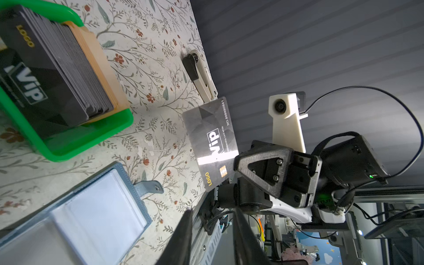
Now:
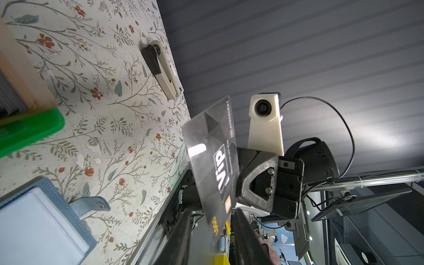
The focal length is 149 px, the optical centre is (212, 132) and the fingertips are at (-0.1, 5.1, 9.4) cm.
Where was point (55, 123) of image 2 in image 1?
[127, 120]
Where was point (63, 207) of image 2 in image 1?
[130, 187]
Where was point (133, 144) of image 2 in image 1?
[176, 141]
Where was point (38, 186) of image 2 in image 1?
[115, 168]
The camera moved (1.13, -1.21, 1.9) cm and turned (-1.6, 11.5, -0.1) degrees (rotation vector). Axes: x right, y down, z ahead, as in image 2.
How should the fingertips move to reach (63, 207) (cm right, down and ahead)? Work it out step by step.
In image 1: (130, 187)
Lens distortion: small
With the camera's turn undone = (130, 187) rotated by (1.6, -11.5, 0.1) degrees = (87, 190)
Disparity in x = 87 - 63 = 24 px
Pixels from centre = 87 - 212 = -125 px
Depth = (focal length * move right - pixels from centre * move ahead) / disparity = (149 * 1.13 - (-125) * 1.9) / 24 = (168.37 - (-237.5)) / 24 = 405.87 / 24 = 16.9 cm
Right of the camera ~ -16.9 cm
Down from the camera ~ 8.0 cm
From the fingertips = (right, down, depth) - fingertips = (-16.9, 8.0, 16.9) - (-0.1, 5.1, 9.4) = (-16.8, 2.9, 7.5) cm
If I closed now, would that point be between the fingertips? no
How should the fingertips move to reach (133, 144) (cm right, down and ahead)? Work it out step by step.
In image 1: (176, 141)
Lens distortion: small
With the camera's turn undone = (176, 141) rotated by (1.6, -11.5, 0.1) degrees = (142, 137)
Disparity in x = 142 - 133 = 9 px, too small to triangulate
Depth ~ 29.6 cm
Right of the camera ~ -15.7 cm
Down from the camera ~ 2.2 cm
From the fingertips = (right, down, depth) - fingertips = (-15.7, 2.2, 29.6) - (-0.1, 5.1, 9.4) = (-15.6, -2.9, 20.2) cm
If I closed now, would that point be between the fingertips? no
